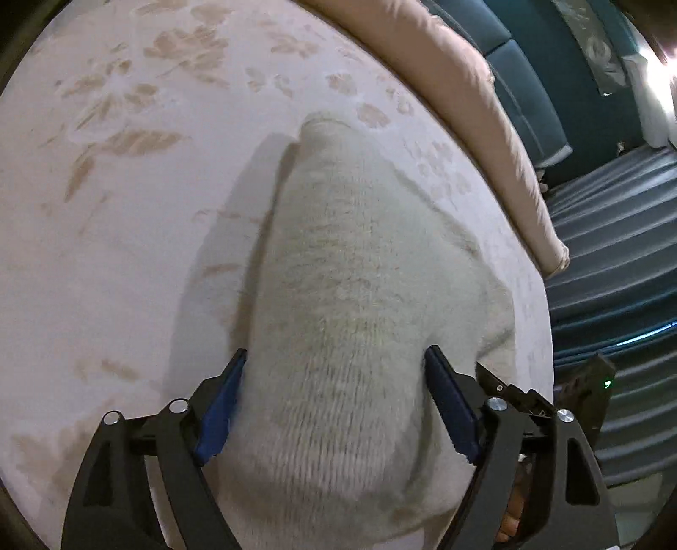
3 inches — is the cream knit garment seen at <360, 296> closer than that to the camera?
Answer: no
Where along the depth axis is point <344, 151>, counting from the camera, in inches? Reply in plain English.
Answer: 5.7 inches or so.
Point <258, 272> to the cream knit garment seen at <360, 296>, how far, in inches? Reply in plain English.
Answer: It comes to 2.6 inches.
